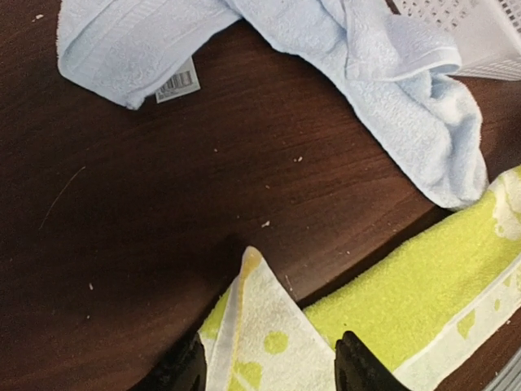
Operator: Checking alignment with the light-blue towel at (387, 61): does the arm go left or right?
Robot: Right, that's it.
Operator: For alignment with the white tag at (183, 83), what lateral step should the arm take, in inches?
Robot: Should be 2.3 in to the left.
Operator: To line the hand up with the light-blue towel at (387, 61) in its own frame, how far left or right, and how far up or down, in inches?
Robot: Go 3.3 in to the right and 4.4 in up.
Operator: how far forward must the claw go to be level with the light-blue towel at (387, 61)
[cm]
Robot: About 13.3 cm, forward only.
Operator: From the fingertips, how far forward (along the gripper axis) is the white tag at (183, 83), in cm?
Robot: 12.1 cm ahead.
